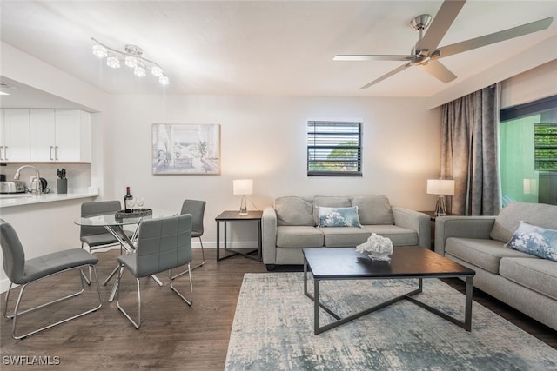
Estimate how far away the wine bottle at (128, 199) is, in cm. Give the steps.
Edge pixels: (127, 186), (128, 212)
Physical span: about 27.0 cm
Apparent span = sqrt((128 - 127)^2 + (212 - 186)^2) = 26 px
Focal length: about 240 px
Distance = focal length * physical span / apparent span = 240 * 27.0 / 26 = 249.2 cm
